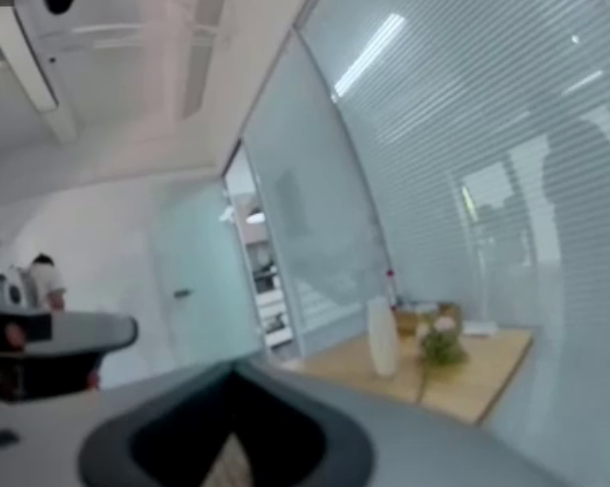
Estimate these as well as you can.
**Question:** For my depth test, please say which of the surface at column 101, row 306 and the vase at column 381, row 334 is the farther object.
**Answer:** the surface at column 101, row 306

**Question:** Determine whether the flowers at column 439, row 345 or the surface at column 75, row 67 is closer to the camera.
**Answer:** the flowers at column 439, row 345

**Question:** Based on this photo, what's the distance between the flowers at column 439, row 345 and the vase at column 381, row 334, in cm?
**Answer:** 17.2 cm

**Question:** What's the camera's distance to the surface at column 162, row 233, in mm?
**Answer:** 2447 mm

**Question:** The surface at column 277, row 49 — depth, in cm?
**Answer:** 137.6 cm

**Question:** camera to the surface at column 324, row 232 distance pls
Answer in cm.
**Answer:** 145.9 cm

